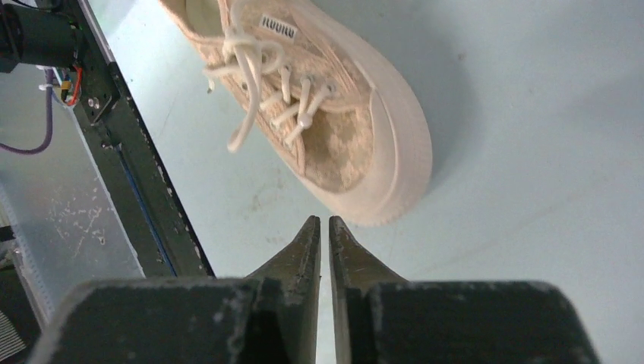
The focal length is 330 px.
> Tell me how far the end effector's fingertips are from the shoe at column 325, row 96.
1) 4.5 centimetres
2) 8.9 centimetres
2)
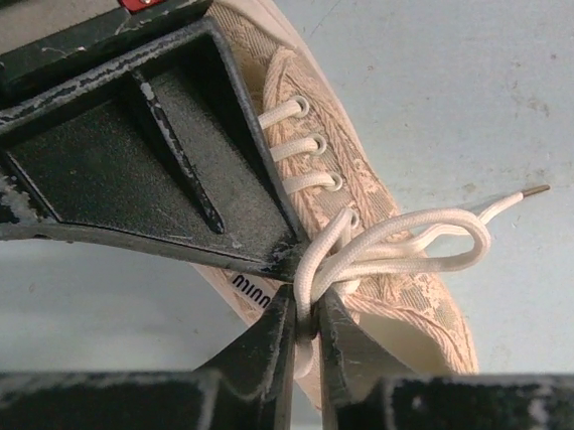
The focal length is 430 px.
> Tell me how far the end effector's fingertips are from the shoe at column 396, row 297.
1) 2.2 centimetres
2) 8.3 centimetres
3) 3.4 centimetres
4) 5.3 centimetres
3)
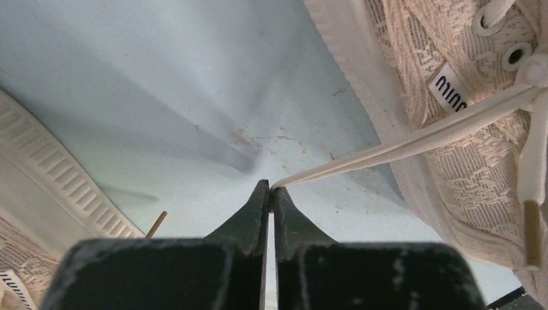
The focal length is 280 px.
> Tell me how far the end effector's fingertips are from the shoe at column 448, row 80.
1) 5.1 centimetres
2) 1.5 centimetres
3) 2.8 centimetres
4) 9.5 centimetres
4)
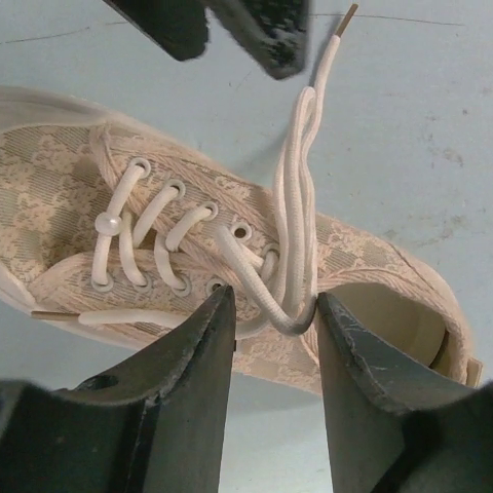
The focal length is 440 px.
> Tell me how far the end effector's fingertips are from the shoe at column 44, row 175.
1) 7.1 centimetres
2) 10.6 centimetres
2)
